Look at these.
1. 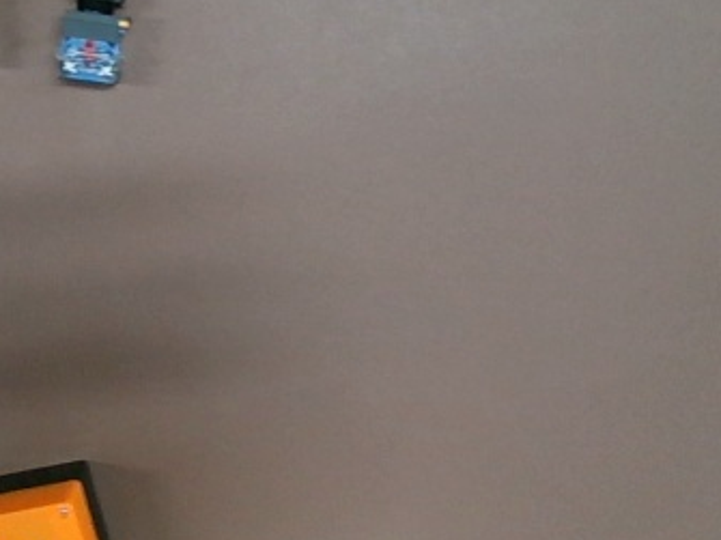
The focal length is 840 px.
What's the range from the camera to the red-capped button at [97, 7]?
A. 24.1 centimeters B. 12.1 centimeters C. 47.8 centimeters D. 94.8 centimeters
C
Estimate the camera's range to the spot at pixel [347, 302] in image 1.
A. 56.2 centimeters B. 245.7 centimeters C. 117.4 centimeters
A
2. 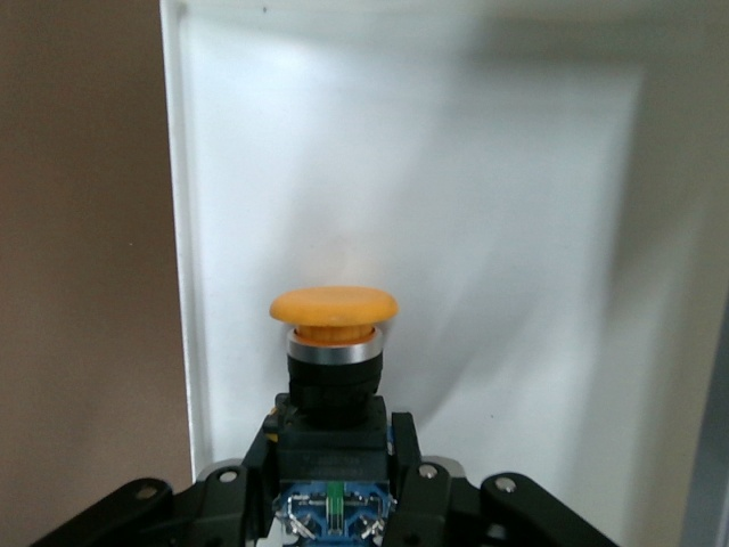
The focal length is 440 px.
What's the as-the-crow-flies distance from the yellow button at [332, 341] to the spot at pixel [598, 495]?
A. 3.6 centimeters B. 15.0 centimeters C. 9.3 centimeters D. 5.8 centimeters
B
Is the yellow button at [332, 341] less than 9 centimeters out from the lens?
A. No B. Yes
A
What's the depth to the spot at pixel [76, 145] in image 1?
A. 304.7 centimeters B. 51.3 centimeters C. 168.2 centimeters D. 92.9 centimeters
B
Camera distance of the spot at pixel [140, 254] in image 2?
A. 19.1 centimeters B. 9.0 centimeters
A
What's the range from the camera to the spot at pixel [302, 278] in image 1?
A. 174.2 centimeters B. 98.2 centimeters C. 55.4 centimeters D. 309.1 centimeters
C
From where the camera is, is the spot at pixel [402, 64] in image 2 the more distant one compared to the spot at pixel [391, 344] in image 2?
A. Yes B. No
B
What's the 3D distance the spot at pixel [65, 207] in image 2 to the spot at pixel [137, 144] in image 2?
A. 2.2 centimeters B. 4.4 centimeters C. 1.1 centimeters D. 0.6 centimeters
B
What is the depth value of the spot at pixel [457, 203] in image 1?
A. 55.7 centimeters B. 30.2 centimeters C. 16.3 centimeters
A
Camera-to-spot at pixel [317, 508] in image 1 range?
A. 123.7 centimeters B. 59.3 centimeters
B
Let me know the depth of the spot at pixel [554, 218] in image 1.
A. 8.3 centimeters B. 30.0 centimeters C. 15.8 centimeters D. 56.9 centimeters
D
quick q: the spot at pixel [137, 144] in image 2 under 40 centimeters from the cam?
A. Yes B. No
A
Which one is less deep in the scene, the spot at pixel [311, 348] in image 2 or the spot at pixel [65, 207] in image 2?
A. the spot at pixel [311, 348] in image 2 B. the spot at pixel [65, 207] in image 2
A
